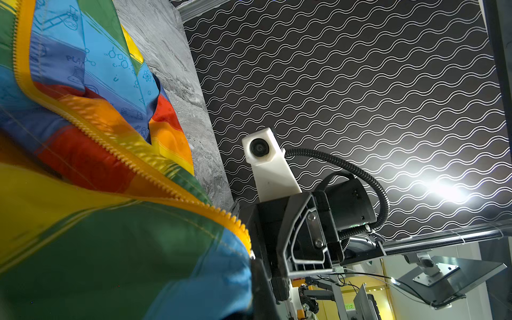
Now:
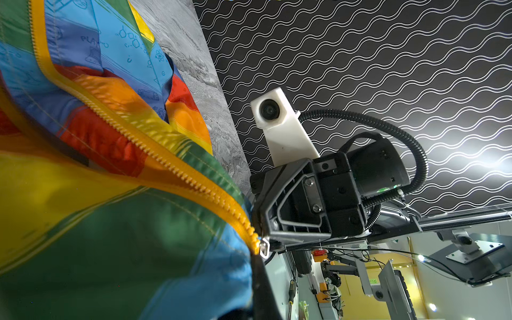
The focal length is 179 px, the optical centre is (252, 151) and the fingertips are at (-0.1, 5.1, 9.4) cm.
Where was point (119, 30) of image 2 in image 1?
[108, 50]
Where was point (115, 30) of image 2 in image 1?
[105, 50]
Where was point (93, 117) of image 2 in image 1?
[81, 136]
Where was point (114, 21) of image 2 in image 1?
[104, 42]
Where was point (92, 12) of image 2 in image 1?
[82, 33]
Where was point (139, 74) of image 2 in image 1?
[124, 93]
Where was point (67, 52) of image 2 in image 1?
[49, 69]
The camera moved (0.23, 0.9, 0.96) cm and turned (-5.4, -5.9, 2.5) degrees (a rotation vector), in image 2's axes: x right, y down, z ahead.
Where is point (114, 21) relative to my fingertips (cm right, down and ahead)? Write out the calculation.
In image 1: (104, 42)
Lens distortion: small, but non-square pixels can throw off triangulation
Depth ≈ 20.1 cm
Right of the camera ≈ -15.6 cm
Down from the camera ≈ -13.6 cm
From the fingertips = (right, down, depth) − fingertips = (-15.6, -13.6, 20.1) − (-0.1, 5.1, 9.4) = (-15.5, -18.7, 10.7) cm
Would closing now pinch that exact spot? no
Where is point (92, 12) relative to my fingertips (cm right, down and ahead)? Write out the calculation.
In image 1: (82, 33)
Lens distortion: small
Without the rotation = (82, 33) rotated by (5.4, 5.9, -2.5) degrees = (100, 27)
Shift in y = 27 − 12 = 15 px
Pixels from centre = 27 − 151 = -124 px
Depth = (focal length × move down − pixels from centre × move ahead) ÷ shift = (179 × 0.9 − (-124) × 0.96) ÷ 15 = (161.1 − (-119.04)) ÷ 15 = 280.14 ÷ 15 = 18.7 cm
Right of the camera ≈ -16.8 cm
Down from the camera ≈ -13.6 cm
From the fingertips = (right, down, depth) − fingertips = (-16.8, -13.6, 18.7) − (-0.1, 5.1, 9.4) = (-16.7, -18.7, 9.3) cm
Would closing now pinch that exact spot? no
